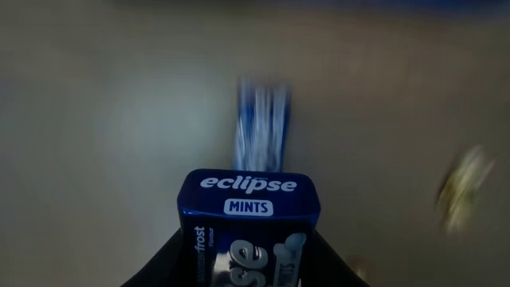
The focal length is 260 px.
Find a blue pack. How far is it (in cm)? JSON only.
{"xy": [250, 210], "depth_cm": 6.8}
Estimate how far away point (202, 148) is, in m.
0.21
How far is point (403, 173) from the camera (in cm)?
22.0
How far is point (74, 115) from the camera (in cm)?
20.8
